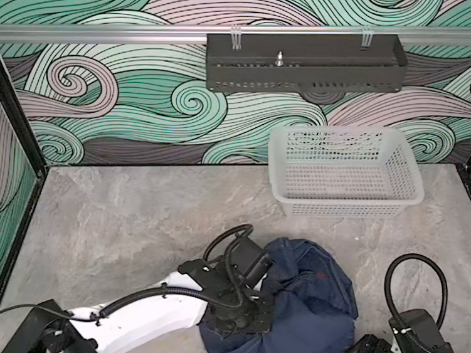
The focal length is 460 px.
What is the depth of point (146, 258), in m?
1.05
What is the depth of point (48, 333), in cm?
48.8
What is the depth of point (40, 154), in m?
1.25
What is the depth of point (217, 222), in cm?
112.9
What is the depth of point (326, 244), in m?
1.09
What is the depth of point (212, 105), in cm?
115.1
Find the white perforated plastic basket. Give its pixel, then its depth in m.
(316, 170), 1.239 m
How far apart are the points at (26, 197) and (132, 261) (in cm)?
39.1
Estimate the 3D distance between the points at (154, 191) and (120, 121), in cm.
20.0
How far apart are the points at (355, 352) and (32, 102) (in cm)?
94.4
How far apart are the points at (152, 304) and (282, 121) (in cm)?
77.0
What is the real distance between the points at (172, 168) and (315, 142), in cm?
40.0
